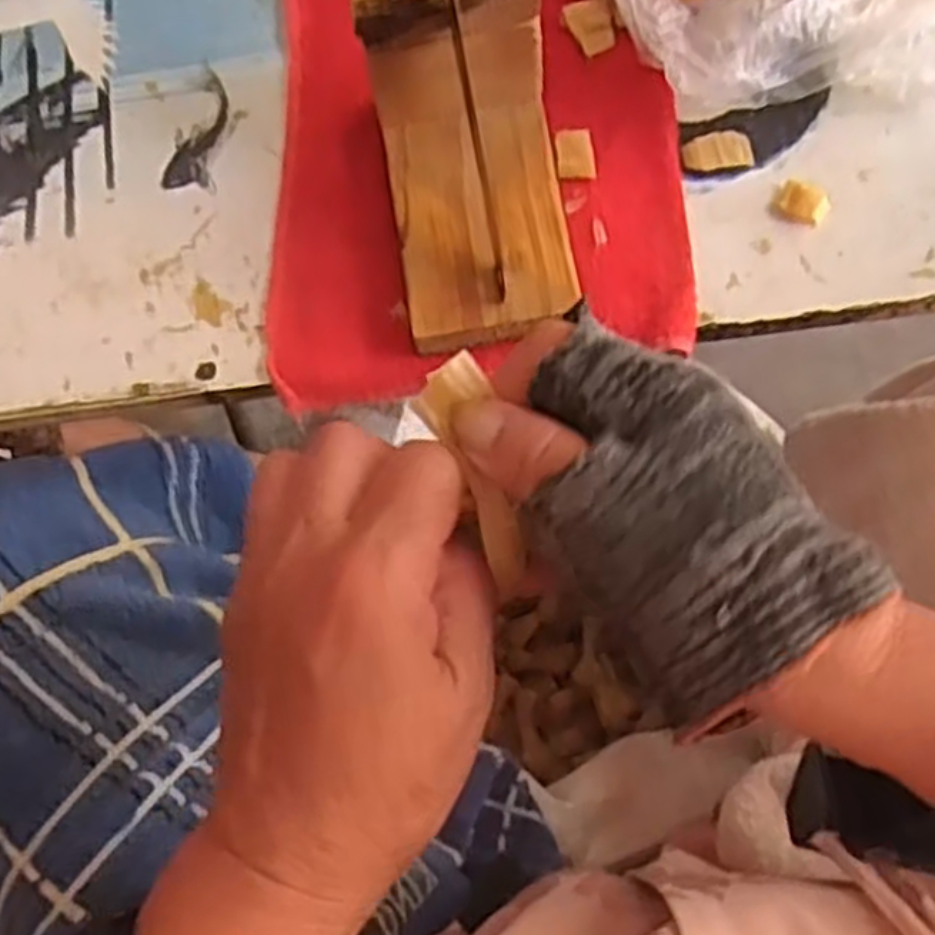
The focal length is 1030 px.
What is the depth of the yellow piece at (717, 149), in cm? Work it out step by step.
Edges: (682, 156), (752, 147)
Real span ≈ 2.7 cm
Span in pixels = sqrt((752 - 682)^2 + (156 - 147)^2) = 71 px
Depth = focal length * real span / span in pixels = 1030 * 2.7 / 71 = 39.2 cm
